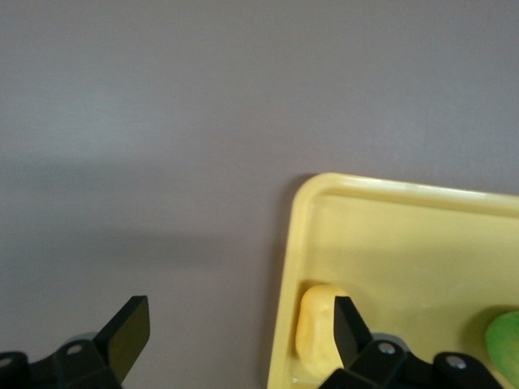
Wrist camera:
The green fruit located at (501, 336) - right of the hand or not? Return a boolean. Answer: true
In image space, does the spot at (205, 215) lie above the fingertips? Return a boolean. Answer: true
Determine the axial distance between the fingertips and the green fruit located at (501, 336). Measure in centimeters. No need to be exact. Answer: 13 centimeters
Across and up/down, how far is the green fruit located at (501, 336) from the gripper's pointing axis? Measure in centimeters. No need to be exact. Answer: 24 centimeters right and 8 centimeters down
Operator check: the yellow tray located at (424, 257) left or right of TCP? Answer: right
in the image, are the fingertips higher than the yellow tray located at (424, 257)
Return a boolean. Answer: false
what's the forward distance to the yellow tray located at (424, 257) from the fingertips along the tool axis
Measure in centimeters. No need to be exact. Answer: 16 centimeters
